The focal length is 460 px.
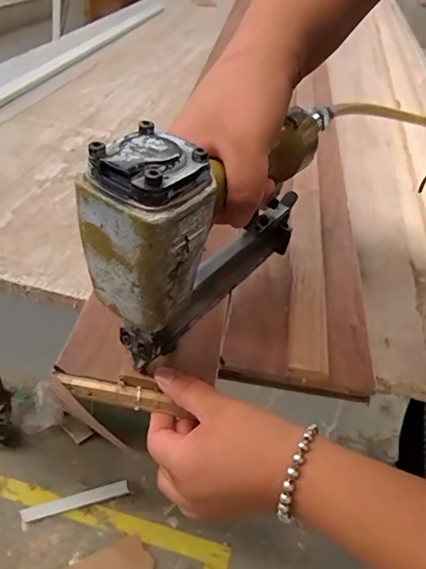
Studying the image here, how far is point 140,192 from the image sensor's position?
213mm

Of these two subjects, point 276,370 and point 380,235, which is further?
point 380,235

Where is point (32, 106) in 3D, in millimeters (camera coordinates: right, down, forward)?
(-310, -304, 794)

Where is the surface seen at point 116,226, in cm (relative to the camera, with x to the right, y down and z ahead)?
(-4.7, -2.8, 22.6)

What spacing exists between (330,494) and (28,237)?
16.01 inches

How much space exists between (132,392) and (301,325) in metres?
0.150

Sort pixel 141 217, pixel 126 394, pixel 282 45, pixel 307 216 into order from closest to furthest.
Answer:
pixel 141 217 → pixel 282 45 → pixel 126 394 → pixel 307 216

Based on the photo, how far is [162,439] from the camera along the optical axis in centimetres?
31.9

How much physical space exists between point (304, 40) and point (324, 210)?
29.1 cm

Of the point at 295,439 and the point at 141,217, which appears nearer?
the point at 141,217

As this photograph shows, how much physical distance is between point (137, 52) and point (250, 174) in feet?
3.337

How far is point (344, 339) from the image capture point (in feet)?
1.303

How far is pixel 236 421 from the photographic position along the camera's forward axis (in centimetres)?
30.1

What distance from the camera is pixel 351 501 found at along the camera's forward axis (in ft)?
0.859

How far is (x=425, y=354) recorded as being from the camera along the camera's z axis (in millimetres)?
438

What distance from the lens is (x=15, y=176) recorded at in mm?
609

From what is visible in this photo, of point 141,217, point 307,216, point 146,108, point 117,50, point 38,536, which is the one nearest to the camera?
point 141,217

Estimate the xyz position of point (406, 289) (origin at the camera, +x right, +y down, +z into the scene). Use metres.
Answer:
(0.208, 0.005, 0.514)

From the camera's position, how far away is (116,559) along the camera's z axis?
980mm

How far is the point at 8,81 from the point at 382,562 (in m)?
0.904

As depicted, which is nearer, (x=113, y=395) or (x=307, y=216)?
(x=113, y=395)

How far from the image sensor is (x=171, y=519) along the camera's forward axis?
3.516 ft

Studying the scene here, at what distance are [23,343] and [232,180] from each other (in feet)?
3.019
